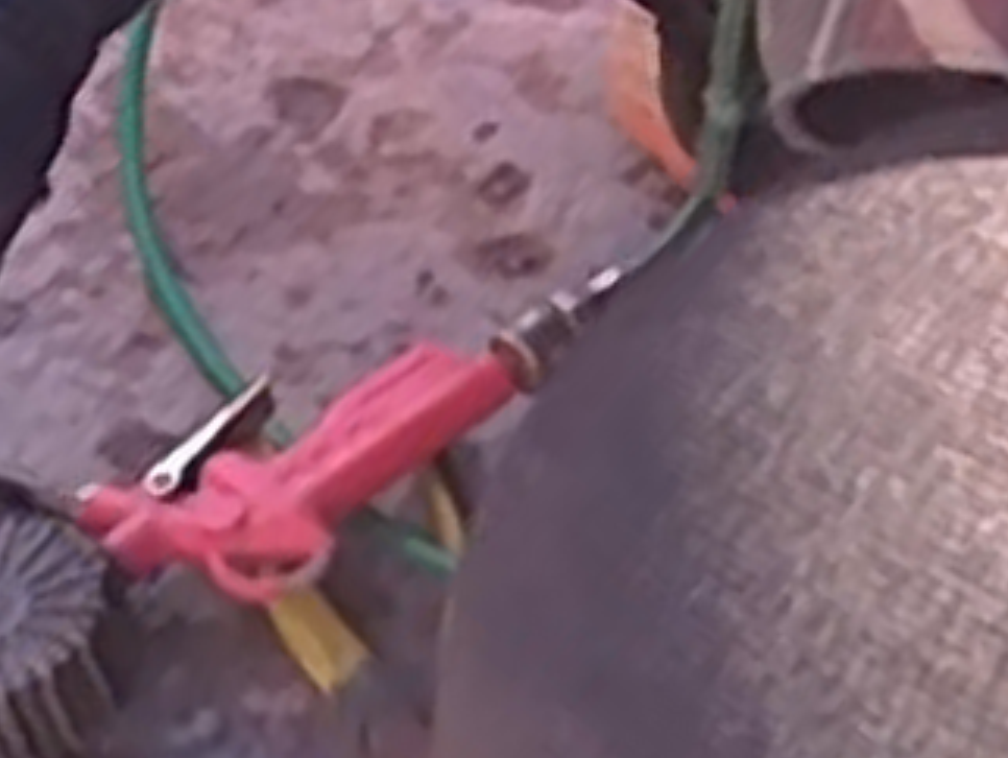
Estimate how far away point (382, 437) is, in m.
0.664
